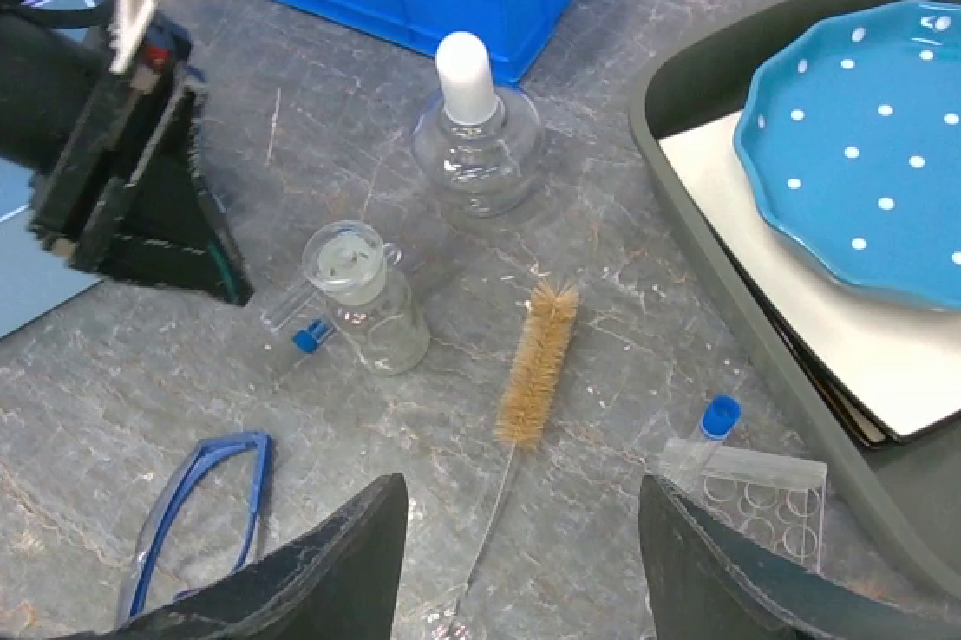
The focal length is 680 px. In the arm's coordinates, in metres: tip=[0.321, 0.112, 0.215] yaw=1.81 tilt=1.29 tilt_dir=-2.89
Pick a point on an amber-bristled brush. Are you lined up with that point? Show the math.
Amber-bristled brush: at (547, 330)
Spot straight below the gripper: (545, 612)
Gap right in the image ~ 0.003 m
Gap up in the image ~ 0.144 m
Image right, in the arm's axes = (cos(yaw), sin(yaw)) = (cos(1.81), sin(1.81)) = (-0.237, 0.972)
Image up, in the arm's axes = (-sin(yaw), cos(yaw)) = (-0.972, -0.237)
Move = gap right * image right + gap up * image up = 0.003 * (-0.237, 0.972) + 0.144 * (-0.972, -0.237) = (-0.141, -0.031) m
Target = tip + move = (0.321, 0.112) + (-0.141, -0.031) = (0.180, 0.081) m
Distance to move = sqrt((-0.141)**2 + (-0.031)**2) = 0.144 m
Lined up (within 0.02 m)? 0.144 >= 0.02, so no
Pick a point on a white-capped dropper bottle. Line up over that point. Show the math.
White-capped dropper bottle: at (477, 132)
Spot straight below the gripper: (545, 612)
Gap right in the image ~ -0.032 m
Gap up in the image ~ 0.246 m
Image right, in the arm's axes = (cos(yaw), sin(yaw)) = (cos(1.81), sin(1.81)) = (-0.237, 0.972)
Image up, in the arm's axes = (-sin(yaw), cos(yaw)) = (-0.972, -0.237)
Move = gap right * image right + gap up * image up = -0.032 * (-0.237, 0.972) + 0.246 * (-0.972, -0.237) = (-0.232, -0.089) m
Target = tip + move = (0.321, 0.112) + (-0.232, -0.089) = (0.089, 0.023) m
Distance to move = sqrt((-0.232)**2 + (-0.089)**2) = 0.248 m
Already lined up (within 0.02 m)? 0.248 >= 0.02, so no
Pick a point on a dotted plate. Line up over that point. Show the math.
Dotted plate: at (913, 139)
Spot straight below the gripper: (545, 612)
Gap right in the image ~ 0.202 m
Gap up in the image ~ 0.233 m
Image right, in the arm's axes = (cos(yaw), sin(yaw)) = (cos(1.81), sin(1.81)) = (-0.237, 0.972)
Image up, in the arm's axes = (-sin(yaw), cos(yaw)) = (-0.972, -0.237)
Move = gap right * image right + gap up * image up = 0.202 * (-0.237, 0.972) + 0.233 * (-0.972, -0.237) = (-0.274, 0.141) m
Target = tip + move = (0.321, 0.112) + (-0.274, 0.141) = (0.047, 0.253) m
Distance to move = sqrt((-0.274)**2 + 0.141**2) = 0.308 m
Already lined up (within 0.02 m)? 0.308 >= 0.02, so no
